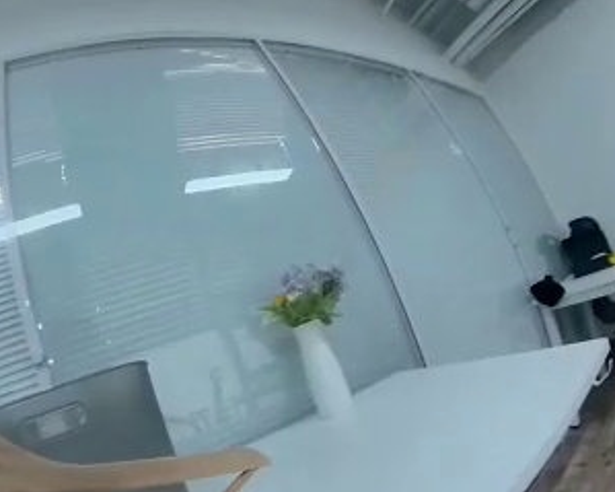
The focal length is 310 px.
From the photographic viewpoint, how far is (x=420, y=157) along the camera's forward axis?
1616 millimetres

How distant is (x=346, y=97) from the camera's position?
156.8cm

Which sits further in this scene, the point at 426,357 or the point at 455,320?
the point at 455,320

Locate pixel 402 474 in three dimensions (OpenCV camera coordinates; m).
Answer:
(0.131, 0.268, 0.313)

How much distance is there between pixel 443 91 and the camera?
7.508 ft

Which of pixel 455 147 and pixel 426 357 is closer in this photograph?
pixel 426 357

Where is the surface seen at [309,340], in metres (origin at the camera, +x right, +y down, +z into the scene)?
(0.009, 0.222, 0.720)

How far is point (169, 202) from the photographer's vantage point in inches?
34.42

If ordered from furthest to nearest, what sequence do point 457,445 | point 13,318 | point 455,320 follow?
point 455,320 → point 13,318 → point 457,445

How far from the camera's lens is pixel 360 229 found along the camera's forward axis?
1161mm

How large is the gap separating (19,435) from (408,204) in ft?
4.678

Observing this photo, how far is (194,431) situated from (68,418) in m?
0.456

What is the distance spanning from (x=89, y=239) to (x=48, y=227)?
0.126 metres

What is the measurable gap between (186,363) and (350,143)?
43.84 inches

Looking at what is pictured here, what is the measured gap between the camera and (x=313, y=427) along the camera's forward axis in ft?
2.087

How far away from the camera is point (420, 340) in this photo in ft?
3.467

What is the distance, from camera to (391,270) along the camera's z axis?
1137mm

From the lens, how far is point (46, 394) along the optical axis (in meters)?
0.234

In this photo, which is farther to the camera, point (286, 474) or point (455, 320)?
point (455, 320)

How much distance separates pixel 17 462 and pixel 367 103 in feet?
5.918

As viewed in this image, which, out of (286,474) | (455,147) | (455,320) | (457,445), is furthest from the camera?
(455,147)

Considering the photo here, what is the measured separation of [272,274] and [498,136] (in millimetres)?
2449

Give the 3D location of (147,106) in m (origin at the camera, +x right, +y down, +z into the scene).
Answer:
(-0.529, -0.522, 1.023)
